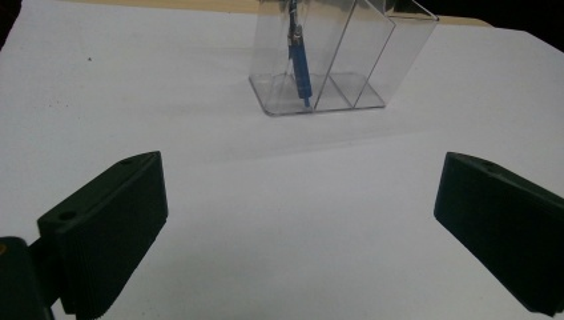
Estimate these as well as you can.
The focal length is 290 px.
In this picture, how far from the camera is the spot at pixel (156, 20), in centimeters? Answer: 30.1 centimeters
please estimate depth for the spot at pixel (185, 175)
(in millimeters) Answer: 184 millimeters
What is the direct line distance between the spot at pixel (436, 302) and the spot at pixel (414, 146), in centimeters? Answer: 13.2 centimeters
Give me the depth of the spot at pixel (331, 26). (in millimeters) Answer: 191 millimeters
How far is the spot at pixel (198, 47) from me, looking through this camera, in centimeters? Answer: 28.4 centimeters
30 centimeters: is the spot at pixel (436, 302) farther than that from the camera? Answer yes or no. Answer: no
